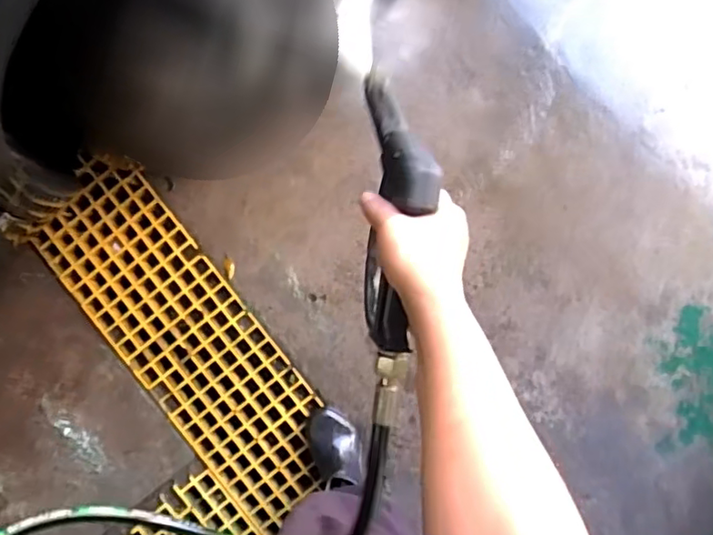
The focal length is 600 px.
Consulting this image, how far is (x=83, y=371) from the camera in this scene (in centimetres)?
130.9

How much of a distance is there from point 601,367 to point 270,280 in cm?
70.9

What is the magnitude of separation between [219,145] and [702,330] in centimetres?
99.8

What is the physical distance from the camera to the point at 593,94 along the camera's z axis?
1.23m

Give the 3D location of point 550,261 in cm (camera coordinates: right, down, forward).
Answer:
(39.5, -1.2, 122.3)

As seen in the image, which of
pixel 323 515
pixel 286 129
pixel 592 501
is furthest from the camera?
pixel 592 501

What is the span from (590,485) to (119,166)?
120.7 cm

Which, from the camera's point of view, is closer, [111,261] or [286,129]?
[286,129]

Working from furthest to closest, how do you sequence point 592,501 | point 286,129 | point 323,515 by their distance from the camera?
point 592,501 > point 286,129 > point 323,515

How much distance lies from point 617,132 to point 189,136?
0.84 meters

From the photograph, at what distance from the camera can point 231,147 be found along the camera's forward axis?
42.83 inches

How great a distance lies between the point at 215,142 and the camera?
1.05 meters

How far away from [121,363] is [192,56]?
719 millimetres

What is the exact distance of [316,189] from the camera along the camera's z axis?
4.287 ft

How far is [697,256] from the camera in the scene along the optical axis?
3.942 ft

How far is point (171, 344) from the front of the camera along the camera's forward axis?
4.281 feet

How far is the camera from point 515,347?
1.23 metres

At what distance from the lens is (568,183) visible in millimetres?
1229

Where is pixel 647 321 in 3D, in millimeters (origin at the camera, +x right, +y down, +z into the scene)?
(586, 109, 1212)

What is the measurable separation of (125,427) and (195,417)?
0.498ft

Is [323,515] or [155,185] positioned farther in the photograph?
[155,185]

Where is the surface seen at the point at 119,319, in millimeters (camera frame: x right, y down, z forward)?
(-516, 114, 1309)

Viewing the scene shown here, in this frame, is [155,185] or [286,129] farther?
[155,185]
